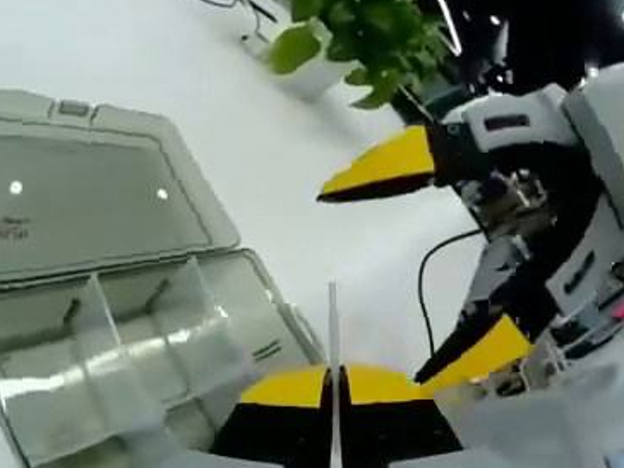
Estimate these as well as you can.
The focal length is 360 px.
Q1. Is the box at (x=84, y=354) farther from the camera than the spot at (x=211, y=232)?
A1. no

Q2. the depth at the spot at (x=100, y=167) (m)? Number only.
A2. 0.182

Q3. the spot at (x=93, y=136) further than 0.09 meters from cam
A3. yes

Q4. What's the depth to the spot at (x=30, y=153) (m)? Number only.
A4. 0.143

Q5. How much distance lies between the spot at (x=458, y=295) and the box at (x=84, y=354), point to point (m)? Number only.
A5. 0.654

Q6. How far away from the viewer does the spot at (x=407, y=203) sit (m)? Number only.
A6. 0.773

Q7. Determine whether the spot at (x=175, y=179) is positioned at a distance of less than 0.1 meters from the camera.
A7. no

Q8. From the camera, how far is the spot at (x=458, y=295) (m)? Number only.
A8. 0.660

